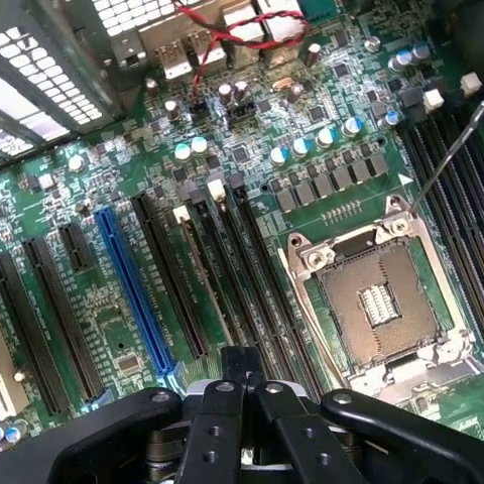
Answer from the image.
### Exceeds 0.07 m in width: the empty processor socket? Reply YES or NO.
NO

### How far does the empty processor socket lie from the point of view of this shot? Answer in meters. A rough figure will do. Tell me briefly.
0.21 m, roughly.

